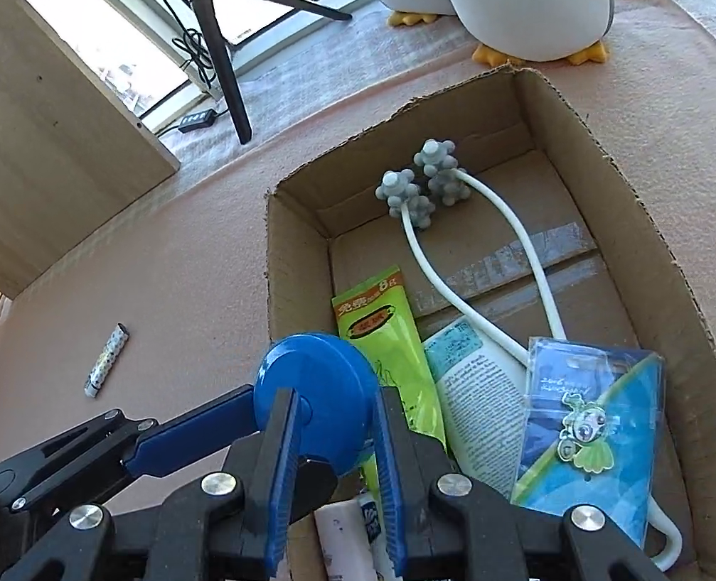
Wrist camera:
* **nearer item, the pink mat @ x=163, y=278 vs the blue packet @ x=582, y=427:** The blue packet
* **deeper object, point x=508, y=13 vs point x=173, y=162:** Point x=173, y=162
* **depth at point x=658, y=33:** 232 millimetres
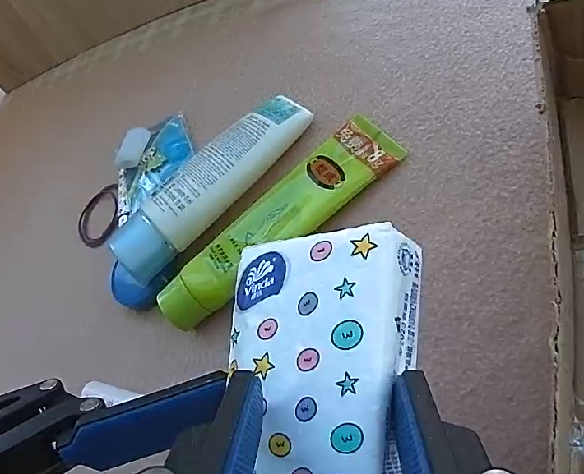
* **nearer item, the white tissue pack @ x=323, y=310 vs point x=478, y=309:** The white tissue pack @ x=323, y=310
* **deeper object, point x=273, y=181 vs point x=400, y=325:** Point x=273, y=181
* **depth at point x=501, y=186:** 227 millimetres
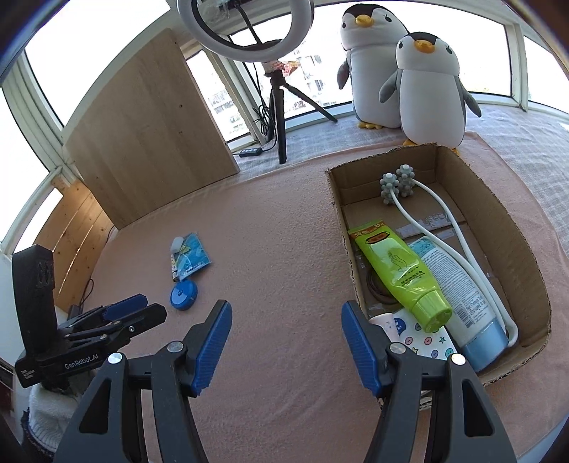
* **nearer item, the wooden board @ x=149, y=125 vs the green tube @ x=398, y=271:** The green tube
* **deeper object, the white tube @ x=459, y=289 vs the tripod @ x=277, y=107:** The tripod
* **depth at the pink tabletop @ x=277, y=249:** 296 millimetres
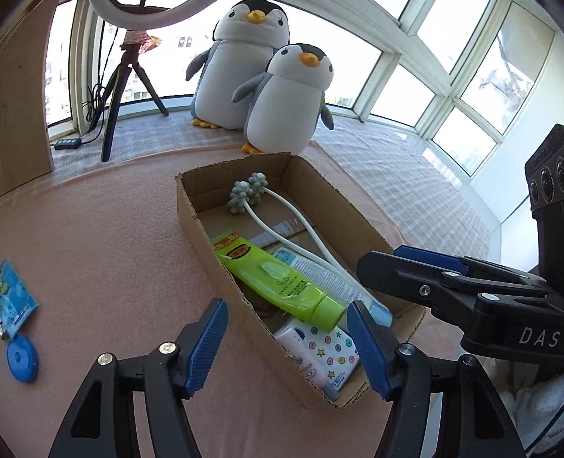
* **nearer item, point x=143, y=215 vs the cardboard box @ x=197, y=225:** The cardboard box @ x=197, y=225
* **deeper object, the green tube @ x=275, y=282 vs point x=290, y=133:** Point x=290, y=133
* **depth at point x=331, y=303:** 173 millimetres
